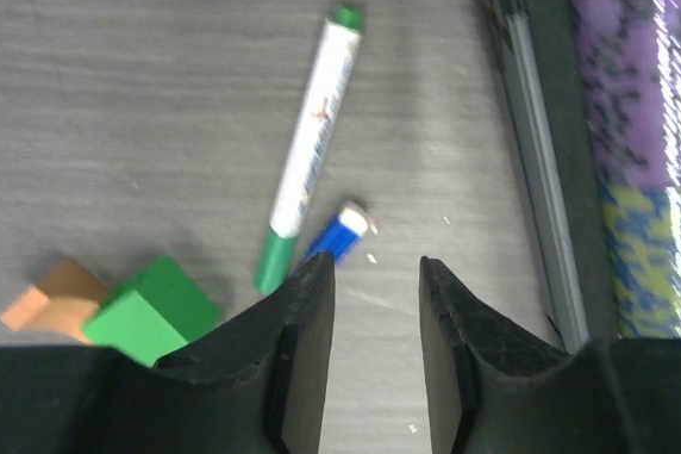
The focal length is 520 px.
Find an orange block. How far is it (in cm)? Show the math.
Pixel: (62, 299)
Endpoints: (33, 283), (80, 331)
Size in the image = sqrt((80 - 33)**2 + (331 - 283)**2) = 67 px
Physical size ~ 3.0 cm
Distance = focal length * physical size / size in the image = 520 * 3.0 / 67 = 23.3 cm
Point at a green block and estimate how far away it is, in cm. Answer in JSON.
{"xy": [157, 313], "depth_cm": 20.3}
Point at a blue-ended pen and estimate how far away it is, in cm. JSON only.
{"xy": [347, 228], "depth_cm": 21.5}
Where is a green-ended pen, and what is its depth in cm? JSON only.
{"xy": [343, 28], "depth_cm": 18.8}
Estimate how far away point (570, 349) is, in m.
0.195
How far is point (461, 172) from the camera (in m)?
0.217
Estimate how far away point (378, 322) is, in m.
0.244
